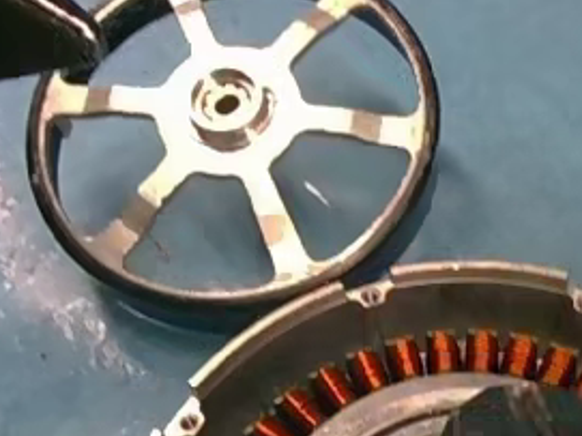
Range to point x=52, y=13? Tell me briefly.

The estimated depth of point x=52, y=13 from the camera is 14.0cm.

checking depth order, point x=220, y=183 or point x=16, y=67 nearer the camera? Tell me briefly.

Between point x=220, y=183 and point x=16, y=67, the one that comes first in depth is point x=16, y=67.

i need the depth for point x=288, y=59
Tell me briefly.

In camera coordinates, point x=288, y=59 has a depth of 18.8cm.

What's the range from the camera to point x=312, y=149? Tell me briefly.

Along the camera's viewing axis, point x=312, y=149 is 21.2cm out.

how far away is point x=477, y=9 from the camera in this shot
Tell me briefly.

Measured from the camera, point x=477, y=9 is 24.0cm away.

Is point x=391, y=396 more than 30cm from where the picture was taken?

No

